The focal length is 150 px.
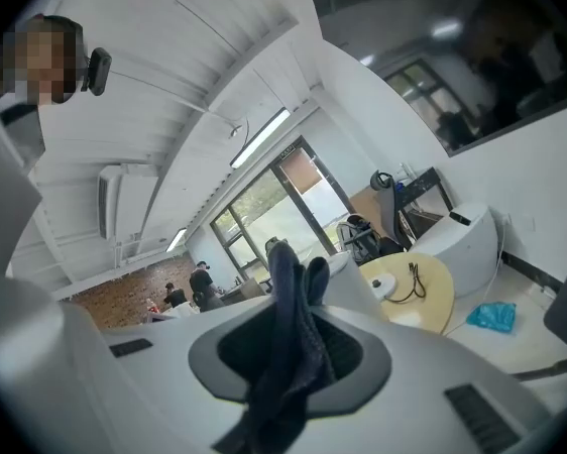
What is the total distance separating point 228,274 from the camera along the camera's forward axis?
152.66 inches

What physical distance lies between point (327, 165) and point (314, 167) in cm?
35.8

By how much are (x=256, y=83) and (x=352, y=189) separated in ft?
6.981

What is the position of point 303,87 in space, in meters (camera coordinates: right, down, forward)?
(0.286, -2.198, 1.850)

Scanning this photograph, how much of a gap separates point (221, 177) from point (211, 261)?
2.396 metres

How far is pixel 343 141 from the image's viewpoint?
2.245 meters

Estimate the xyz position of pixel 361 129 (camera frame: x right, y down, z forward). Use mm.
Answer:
(1132, -1422, 1817)

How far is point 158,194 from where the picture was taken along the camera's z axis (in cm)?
194.0

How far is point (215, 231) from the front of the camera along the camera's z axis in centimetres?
414.8

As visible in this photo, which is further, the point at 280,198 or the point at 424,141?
the point at 280,198

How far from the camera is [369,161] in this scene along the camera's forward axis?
1.977 meters

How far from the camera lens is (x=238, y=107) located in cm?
169.3

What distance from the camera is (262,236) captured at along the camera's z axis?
357.7 centimetres

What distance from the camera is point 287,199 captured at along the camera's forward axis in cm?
313.9

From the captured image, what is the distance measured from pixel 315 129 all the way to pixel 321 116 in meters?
0.269

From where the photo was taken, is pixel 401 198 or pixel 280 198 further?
pixel 280 198

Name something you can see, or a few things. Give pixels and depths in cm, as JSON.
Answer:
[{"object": "cloth", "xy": [293, 355], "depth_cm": 7.9}]

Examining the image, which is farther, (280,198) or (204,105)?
(280,198)
